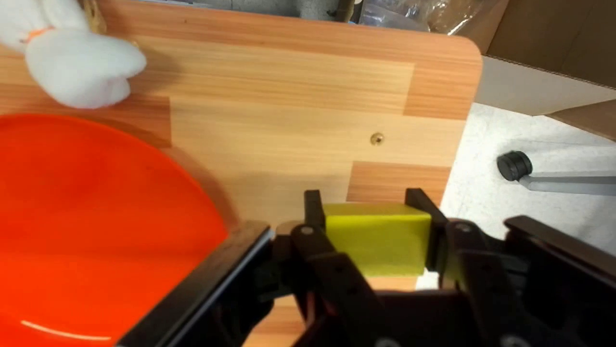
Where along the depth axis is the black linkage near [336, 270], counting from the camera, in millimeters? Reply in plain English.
96 millimeters.
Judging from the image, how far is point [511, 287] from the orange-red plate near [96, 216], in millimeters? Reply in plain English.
It's about 222 millimeters.
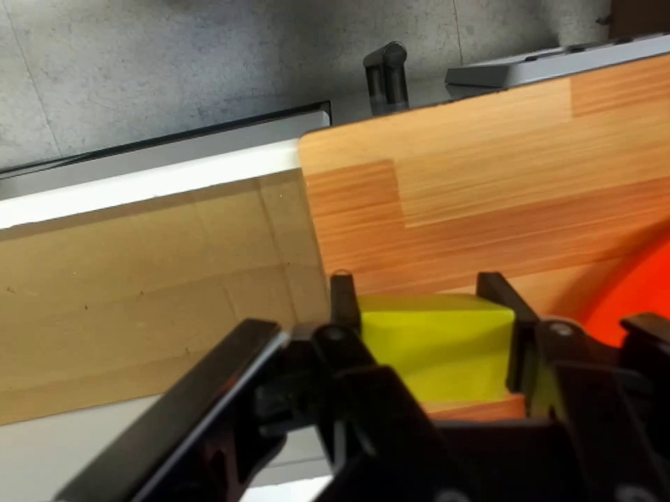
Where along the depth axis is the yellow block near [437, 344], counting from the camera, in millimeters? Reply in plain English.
144 millimeters.
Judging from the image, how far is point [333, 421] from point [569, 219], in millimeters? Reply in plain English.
It's about 145 millimeters.
